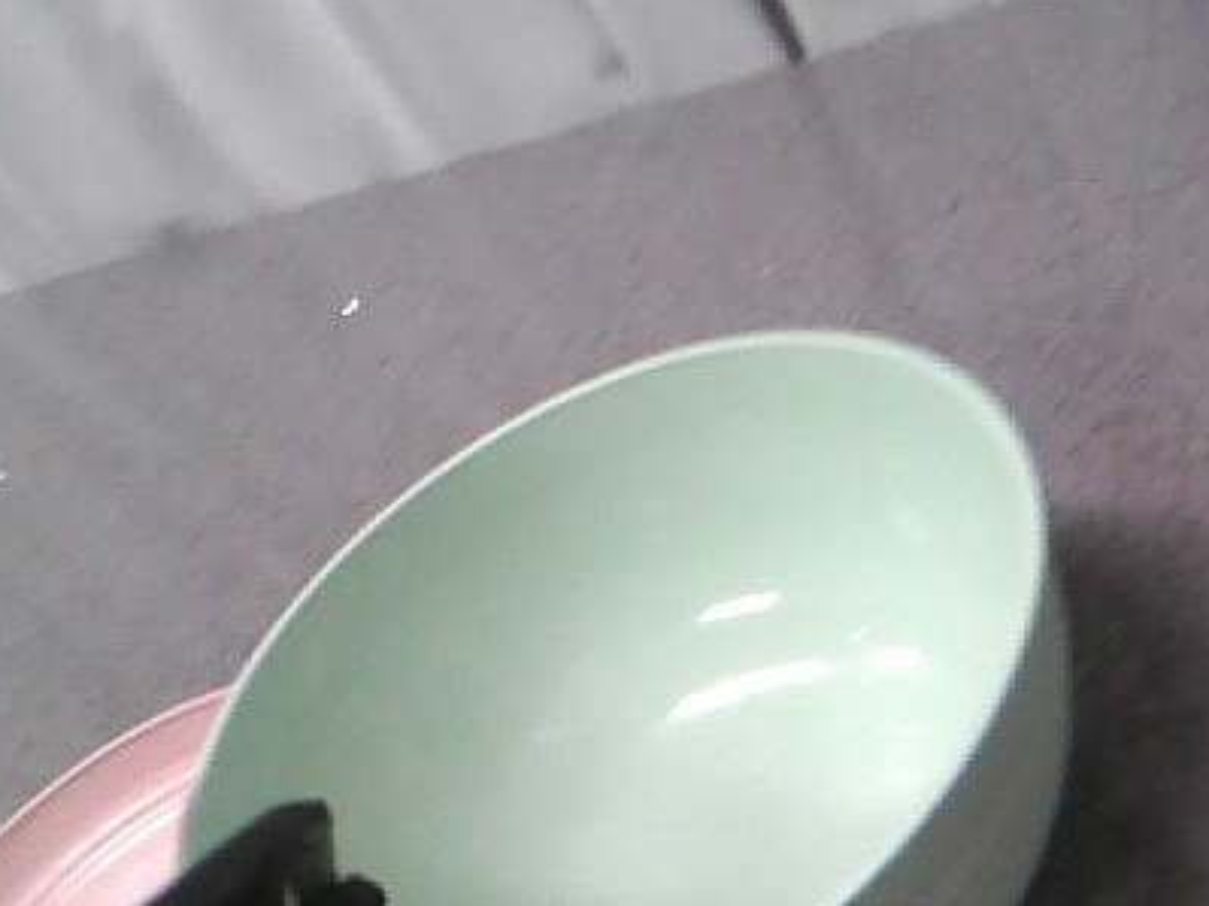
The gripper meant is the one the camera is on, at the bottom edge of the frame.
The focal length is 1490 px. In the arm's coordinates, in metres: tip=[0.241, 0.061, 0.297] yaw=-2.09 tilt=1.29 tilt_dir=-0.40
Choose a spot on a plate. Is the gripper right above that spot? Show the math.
Plate: pixel (86, 856)
Where the gripper would land: below the picture
Error right in the picture ≈ -0.334 m
Error up in the picture ≈ 0.231 m
Picture right, in the arm's axes = (cos(yaw), sin(yaw)) = (cos(-2.09), sin(-2.09)) = (-0.496, -0.868)
Picture up, in the arm's axes = (-sin(yaw), cos(yaw)) = (0.868, -0.496)
Move = error right * picture right + error up * picture up = -0.334 * (-0.496, -0.868) + 0.231 * (0.868, -0.496) = (0.366, 0.175) m
Target = tip + move = (0.241, 0.061) + (0.366, 0.175) = (0.607, 0.236) m
Length of the move = sqrt(0.366^2 + 0.175^2) = 0.406 m
Lined up (within 0.02 m)? 0.406 >= 0.02, so no
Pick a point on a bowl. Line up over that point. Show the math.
Bowl: pixel (671, 704)
Where the gripper would land: below the picture
Error right in the picture ≈ -0.121 m
Error up in the picture ≈ 0.207 m
Picture right, in the arm's axes = (cos(yaw), sin(yaw)) = (cos(-2.09), sin(-2.09)) = (-0.496, -0.868)
Picture up, in the arm's axes = (-sin(yaw), cos(yaw)) = (0.868, -0.496)
Move = error right * picture right + error up * picture up = -0.121 * (-0.496, -0.868) + 0.207 * (0.868, -0.496) = (0.240, 0.002) m
Target = tip + move = (0.241, 0.061) + (0.240, 0.002) = (0.481, 0.063) m
Length of the move = sqrt(0.240^2 + 0.002^2) = 0.240 m
Lined up before moving (within 0.02 m)? 0.240 >= 0.02, so no
